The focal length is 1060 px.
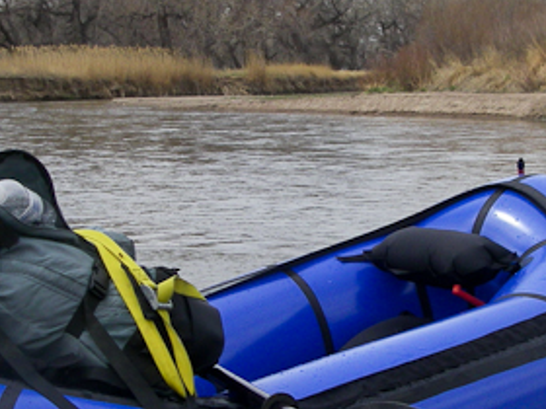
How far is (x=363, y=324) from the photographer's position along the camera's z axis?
11.3 feet

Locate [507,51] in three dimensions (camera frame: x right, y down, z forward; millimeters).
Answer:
(4683, -3041, 21189)

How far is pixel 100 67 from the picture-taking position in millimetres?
26940

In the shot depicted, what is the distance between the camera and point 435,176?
913 centimetres

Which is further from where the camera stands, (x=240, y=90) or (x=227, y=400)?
(x=240, y=90)

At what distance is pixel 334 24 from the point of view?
143 ft

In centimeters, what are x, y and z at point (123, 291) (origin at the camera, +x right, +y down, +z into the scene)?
(-32, 19, 225)

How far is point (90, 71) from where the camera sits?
26.7 m

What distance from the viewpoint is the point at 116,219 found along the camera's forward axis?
715cm

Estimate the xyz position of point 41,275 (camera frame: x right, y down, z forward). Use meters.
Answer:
(-0.49, 0.15, 2.24)

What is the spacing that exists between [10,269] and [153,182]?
276 inches

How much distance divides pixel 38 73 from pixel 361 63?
2049cm

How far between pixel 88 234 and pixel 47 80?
80.3 ft

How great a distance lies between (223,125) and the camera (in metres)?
16.9

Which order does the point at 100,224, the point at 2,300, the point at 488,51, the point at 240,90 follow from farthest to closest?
1. the point at 240,90
2. the point at 488,51
3. the point at 100,224
4. the point at 2,300

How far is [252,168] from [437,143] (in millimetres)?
3114

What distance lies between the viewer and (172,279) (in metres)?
2.30

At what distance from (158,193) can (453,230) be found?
5.29 metres

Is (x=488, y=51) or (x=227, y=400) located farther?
(x=488, y=51)

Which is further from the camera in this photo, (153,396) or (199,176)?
(199,176)

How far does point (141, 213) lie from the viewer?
741cm

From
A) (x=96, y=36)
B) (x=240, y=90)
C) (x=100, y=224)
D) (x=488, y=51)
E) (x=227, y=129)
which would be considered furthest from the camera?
(x=96, y=36)

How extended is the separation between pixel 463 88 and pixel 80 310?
19684 millimetres
